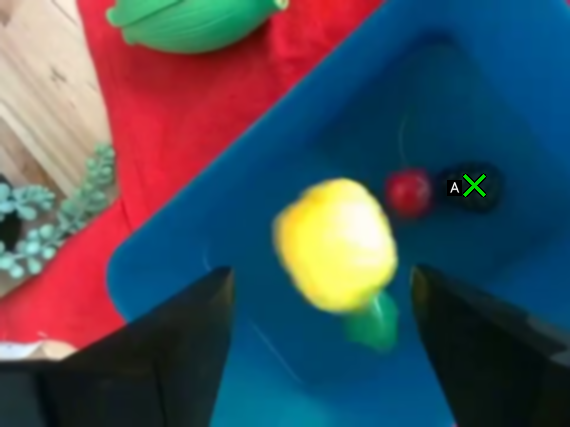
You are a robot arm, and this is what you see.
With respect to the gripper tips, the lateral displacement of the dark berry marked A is 7 cm to the right.
